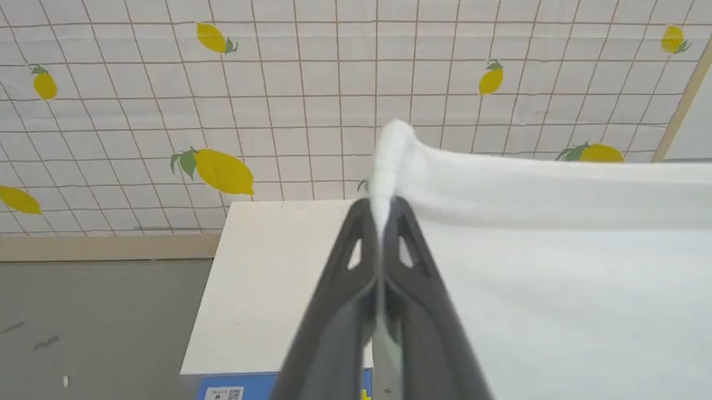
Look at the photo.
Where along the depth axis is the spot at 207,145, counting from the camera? 66.1 centimetres
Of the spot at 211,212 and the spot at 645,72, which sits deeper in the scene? the spot at 211,212
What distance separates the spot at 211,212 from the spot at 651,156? 72.1 centimetres
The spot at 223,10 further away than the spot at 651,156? no
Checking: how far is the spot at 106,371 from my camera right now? 67.2 centimetres
